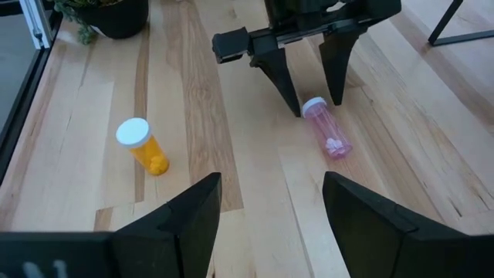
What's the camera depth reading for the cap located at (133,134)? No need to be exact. approx. 20 centimeters
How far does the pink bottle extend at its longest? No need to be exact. approx. 7 centimeters
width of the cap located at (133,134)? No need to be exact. approx. 3 centimeters
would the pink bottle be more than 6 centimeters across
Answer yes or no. no
